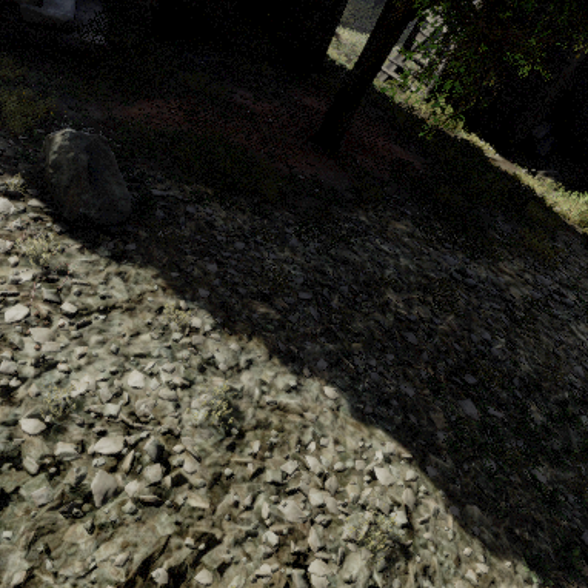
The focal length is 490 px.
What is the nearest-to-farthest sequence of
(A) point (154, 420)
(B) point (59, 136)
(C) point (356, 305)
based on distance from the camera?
1. (A) point (154, 420)
2. (B) point (59, 136)
3. (C) point (356, 305)

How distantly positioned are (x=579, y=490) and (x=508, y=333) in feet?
8.08

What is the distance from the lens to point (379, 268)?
7.33 metres

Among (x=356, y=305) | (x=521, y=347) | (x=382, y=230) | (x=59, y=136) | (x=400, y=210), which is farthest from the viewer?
(x=400, y=210)

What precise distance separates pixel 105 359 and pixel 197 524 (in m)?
1.61

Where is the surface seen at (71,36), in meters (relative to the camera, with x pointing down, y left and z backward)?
(-4.60, 3.97, -8.40)

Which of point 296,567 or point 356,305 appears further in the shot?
point 356,305

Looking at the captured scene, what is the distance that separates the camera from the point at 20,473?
11.2 ft

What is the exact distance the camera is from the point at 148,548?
11.2ft

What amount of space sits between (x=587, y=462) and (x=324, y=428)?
3.48m

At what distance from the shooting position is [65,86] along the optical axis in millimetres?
7626

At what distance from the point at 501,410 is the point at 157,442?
4173mm

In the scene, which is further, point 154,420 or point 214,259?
point 214,259

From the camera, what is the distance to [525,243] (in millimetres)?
9864

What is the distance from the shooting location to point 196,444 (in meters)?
4.09

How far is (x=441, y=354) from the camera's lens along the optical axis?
635cm

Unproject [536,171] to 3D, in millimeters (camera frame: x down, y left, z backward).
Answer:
(-3466, -6759, -13786)

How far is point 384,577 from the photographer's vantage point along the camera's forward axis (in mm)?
3968

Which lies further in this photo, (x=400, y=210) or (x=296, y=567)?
(x=400, y=210)

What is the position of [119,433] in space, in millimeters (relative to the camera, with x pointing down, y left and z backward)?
(1082, 1380, -3907)

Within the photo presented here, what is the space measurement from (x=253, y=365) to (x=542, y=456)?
11.2 ft

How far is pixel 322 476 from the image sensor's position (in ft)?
14.4

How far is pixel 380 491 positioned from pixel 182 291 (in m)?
2.79
